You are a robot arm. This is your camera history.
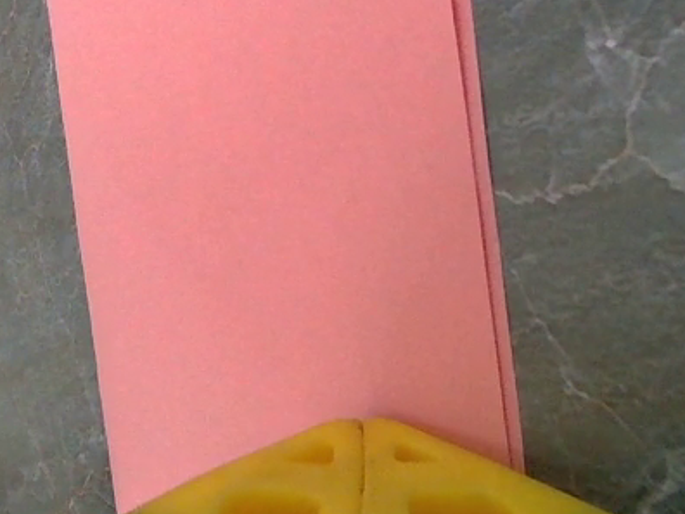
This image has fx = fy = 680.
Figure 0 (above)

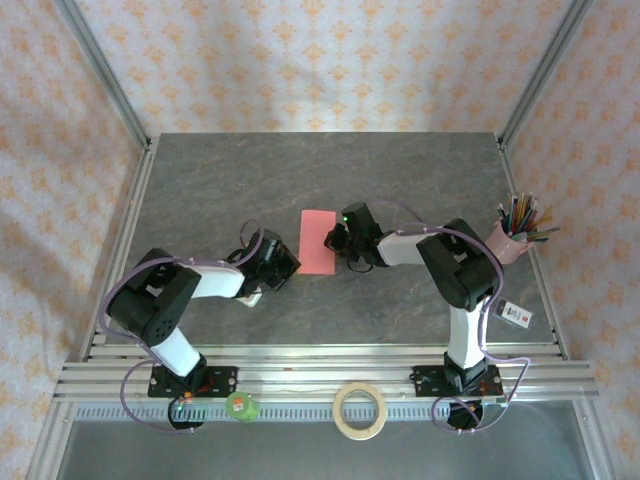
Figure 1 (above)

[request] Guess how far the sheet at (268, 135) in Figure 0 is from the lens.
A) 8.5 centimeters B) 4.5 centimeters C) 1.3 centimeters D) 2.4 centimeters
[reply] A
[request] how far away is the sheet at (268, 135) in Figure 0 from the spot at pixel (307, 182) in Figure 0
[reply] 0.9 centimeters
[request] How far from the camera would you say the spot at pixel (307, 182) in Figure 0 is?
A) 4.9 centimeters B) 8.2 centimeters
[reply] B
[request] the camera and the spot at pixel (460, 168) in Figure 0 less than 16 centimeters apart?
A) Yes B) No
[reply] A
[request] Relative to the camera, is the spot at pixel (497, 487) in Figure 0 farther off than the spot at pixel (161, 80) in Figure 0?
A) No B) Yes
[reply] A
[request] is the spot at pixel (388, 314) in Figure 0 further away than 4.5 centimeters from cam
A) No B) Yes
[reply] B
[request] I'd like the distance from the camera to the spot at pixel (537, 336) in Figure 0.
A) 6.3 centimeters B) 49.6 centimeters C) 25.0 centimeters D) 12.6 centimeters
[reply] A
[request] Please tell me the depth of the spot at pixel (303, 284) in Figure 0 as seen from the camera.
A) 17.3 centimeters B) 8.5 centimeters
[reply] B
